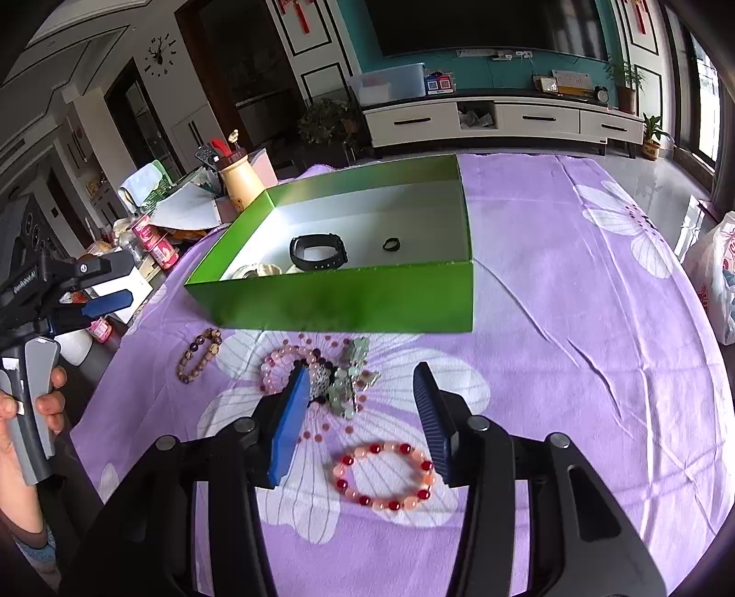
Any green box in view?
yes

